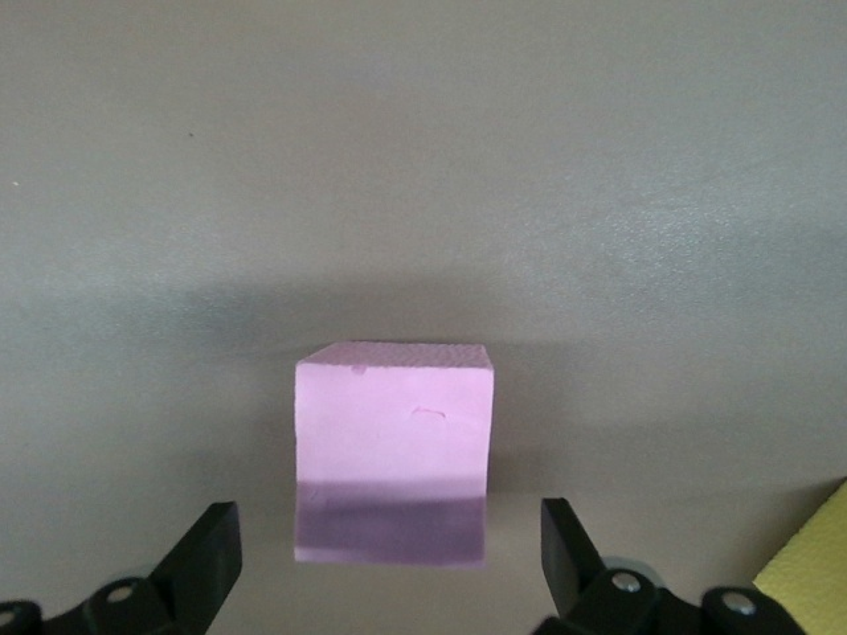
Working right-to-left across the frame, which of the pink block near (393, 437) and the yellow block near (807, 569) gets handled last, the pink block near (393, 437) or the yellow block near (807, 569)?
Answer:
The pink block
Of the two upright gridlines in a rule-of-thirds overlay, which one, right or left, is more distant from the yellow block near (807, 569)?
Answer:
Left
